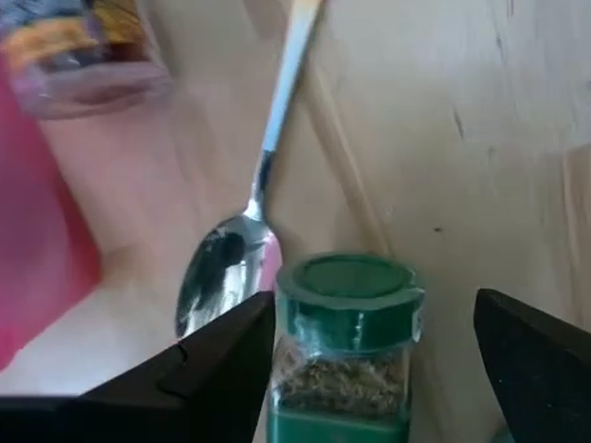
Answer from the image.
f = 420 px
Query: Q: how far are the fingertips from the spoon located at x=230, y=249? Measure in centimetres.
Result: 5.6 cm
